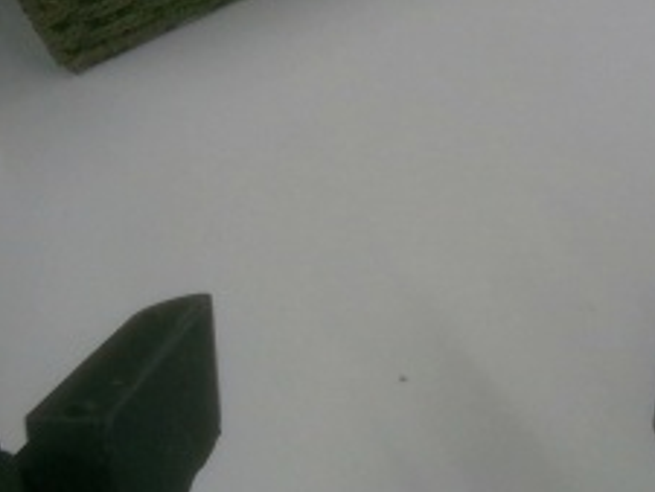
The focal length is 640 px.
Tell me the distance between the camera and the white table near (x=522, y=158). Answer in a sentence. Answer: The white table near (x=522, y=158) has a depth from the camera of 26.0 cm.
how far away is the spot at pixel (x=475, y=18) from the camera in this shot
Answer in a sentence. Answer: Looking through the camera, the spot at pixel (x=475, y=18) is about 32.5 cm away.
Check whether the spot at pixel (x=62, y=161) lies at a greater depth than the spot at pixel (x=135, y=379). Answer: Yes
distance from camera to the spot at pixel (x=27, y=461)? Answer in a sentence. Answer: From the look of it, the spot at pixel (x=27, y=461) is 6.8 cm from the camera.
